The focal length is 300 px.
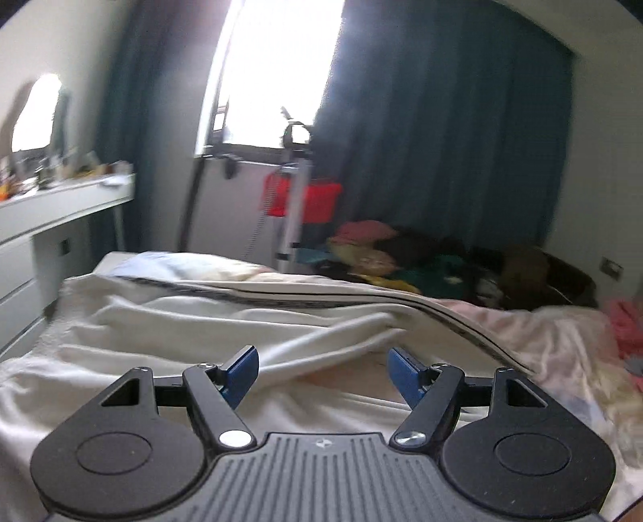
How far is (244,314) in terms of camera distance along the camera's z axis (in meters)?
0.55

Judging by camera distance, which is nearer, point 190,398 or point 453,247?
point 190,398

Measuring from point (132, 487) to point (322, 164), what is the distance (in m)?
1.71

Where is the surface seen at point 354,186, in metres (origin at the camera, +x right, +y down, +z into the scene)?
(0.160, -0.544, 1.647)

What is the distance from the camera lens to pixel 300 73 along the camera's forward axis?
4.923ft

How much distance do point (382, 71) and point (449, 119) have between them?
487 mm

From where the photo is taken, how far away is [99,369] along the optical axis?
0.32m

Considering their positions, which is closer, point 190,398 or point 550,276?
point 190,398

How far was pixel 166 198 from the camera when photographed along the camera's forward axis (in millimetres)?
1671

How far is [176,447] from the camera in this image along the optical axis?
0.177ft

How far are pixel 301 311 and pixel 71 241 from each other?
5.765ft

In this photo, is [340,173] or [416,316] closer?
[416,316]

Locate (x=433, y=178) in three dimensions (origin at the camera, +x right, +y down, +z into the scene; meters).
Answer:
(0.633, -0.619, 1.625)

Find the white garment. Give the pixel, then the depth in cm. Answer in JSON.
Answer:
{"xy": [169, 321], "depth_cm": 42.4}

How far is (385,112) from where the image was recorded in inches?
58.46

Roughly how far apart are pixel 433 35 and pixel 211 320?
1954 millimetres

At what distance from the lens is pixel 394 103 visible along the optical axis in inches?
57.63

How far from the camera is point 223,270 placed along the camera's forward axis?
648mm
